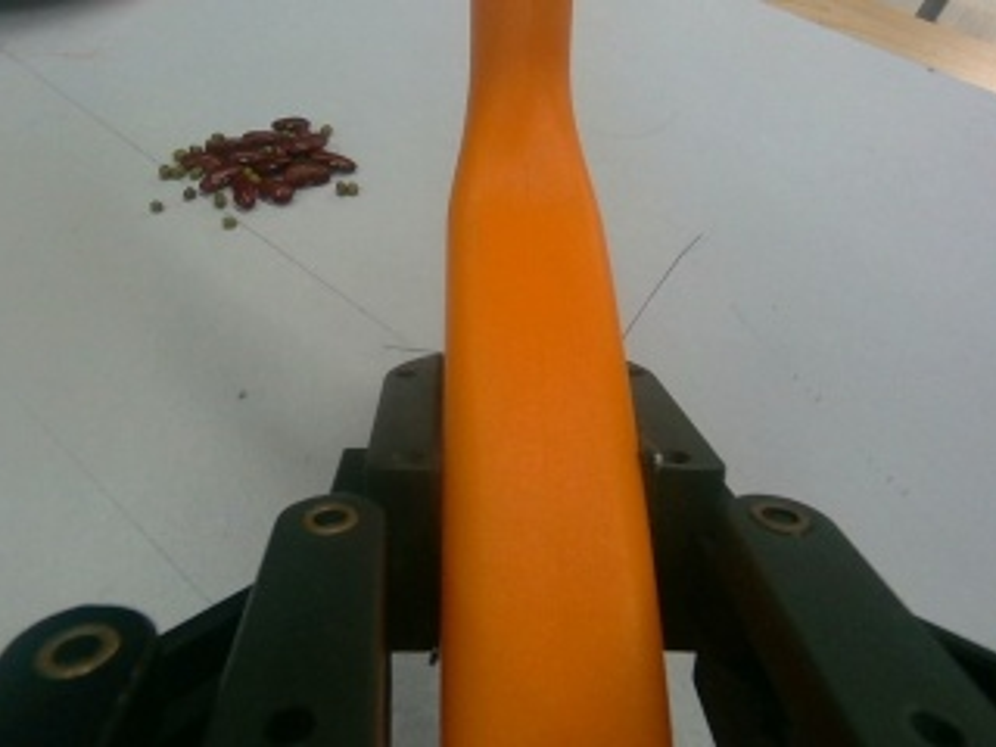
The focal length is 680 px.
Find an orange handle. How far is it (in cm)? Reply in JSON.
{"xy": [552, 664], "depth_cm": 6.6}
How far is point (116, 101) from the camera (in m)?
0.279
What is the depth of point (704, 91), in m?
0.308
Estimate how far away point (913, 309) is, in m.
0.235
